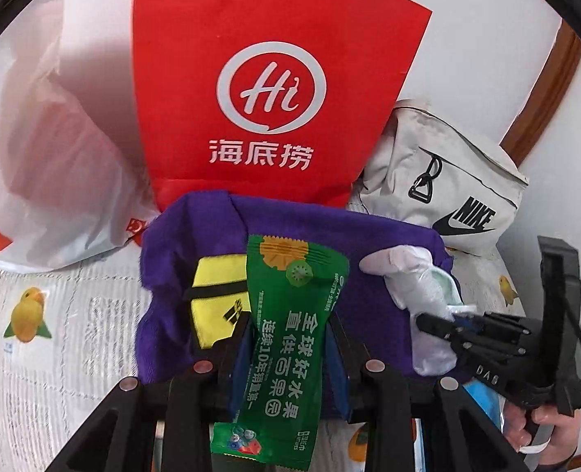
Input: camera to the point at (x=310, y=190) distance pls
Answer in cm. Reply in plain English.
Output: I'd estimate 26.9 cm.
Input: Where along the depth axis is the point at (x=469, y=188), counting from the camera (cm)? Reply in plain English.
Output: The camera is 28.0 cm from the point at (x=469, y=188).
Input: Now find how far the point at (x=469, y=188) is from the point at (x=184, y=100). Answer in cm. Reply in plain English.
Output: Best guess: 35.1 cm.
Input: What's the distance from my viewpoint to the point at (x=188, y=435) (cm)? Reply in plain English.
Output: Its depth is about 4.5 cm.
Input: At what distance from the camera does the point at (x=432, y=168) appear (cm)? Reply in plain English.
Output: 27.8 cm from the camera.
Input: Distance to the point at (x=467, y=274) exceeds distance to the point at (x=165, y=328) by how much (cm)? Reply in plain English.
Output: The point at (x=467, y=274) is 17.0 cm farther back.
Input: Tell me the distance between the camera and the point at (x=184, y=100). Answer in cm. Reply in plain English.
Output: Somewhere near 16.8 cm.
